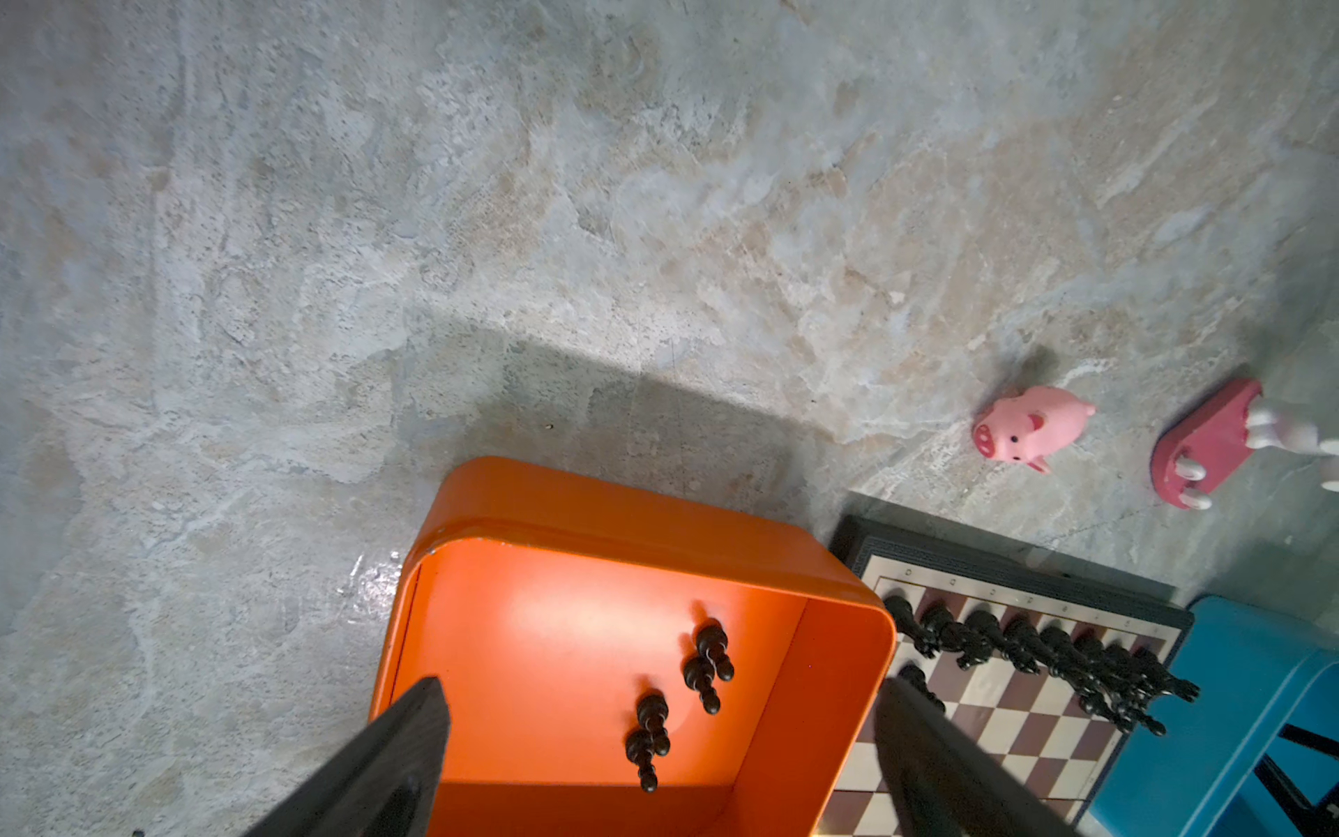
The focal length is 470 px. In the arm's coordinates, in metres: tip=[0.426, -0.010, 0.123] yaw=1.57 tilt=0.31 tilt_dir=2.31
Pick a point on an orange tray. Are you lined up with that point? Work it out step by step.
Orange tray: pixel (565, 577)
Where the gripper would land: (614, 555)
Gap right in the image ≈ -0.014 m
Gap up in the image ≈ -0.036 m
Image right, in the arm's axes = (cos(yaw), sin(yaw)) = (cos(1.57), sin(1.57)) = (0.001, 1.000)
Image up, in the arm's axes = (-sin(yaw), cos(yaw)) = (-1.000, 0.001)
Move = gap right × image right + gap up × image up = -0.014 × (0.001, 1.000) + (-0.036) × (-1.000, 0.001) = (0.036, -0.014) m
Goal = tip + move = (0.426, -0.010) + (0.036, -0.014) = (0.462, -0.024) m
Length of the move = √(0.036² + (-0.014)²) = 0.039 m
Lined up (within 0.02 m)? 0.039 ≥ 0.02, so no
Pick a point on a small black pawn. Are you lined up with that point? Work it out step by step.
Small black pawn: pixel (699, 675)
Where the gripper would land: (614, 555)
Gap right in the image ≈ 0.046 m
Gap up in the image ≈ -0.091 m
Image right, in the arm's axes = (cos(yaw), sin(yaw)) = (cos(1.57), sin(1.57)) = (0.001, 1.000)
Image up, in the arm's axes = (-sin(yaw), cos(yaw)) = (-1.000, 0.001)
Move = gap right × image right + gap up × image up = 0.046 × (0.001, 1.000) + (-0.091) × (-1.000, 0.001) = (0.091, 0.046) m
Goal = tip + move = (0.426, -0.010) + (0.091, 0.046) = (0.517, 0.036) m
Length of the move = √(0.091² + 0.046²) = 0.102 m
Lined up (within 0.02 m)? 0.102 ≥ 0.02, so no
